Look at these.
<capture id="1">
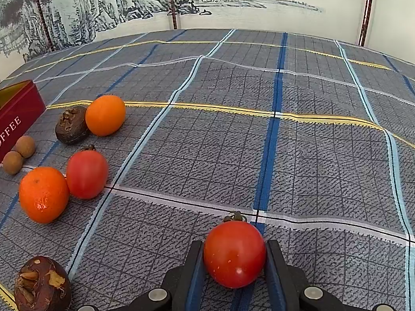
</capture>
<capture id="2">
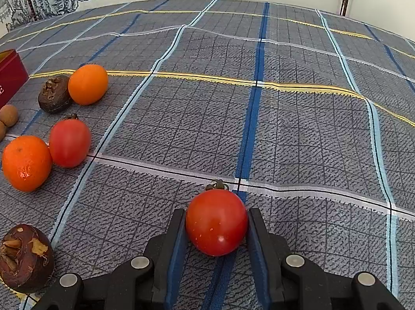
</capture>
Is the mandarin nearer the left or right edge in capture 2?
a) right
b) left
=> b
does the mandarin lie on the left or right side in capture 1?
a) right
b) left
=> b
